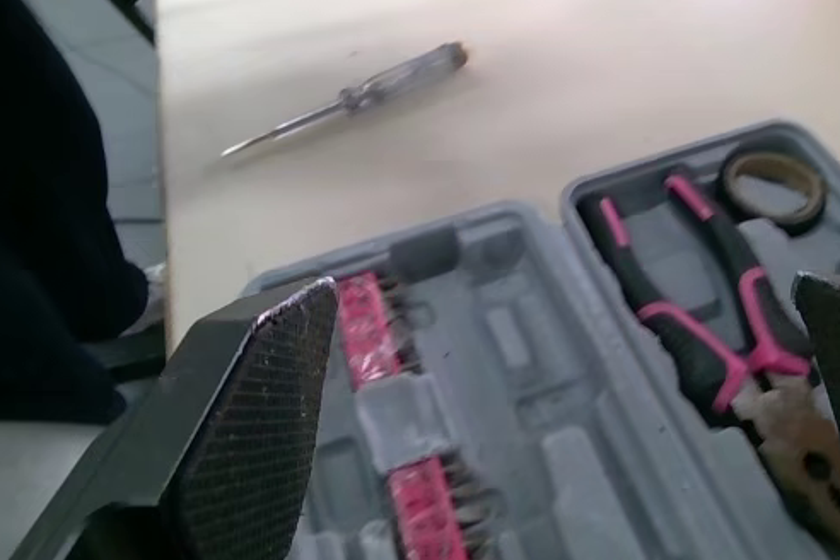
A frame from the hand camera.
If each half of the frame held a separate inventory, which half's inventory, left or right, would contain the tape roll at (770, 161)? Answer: Right
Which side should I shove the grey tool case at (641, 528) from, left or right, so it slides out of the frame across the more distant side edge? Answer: Right
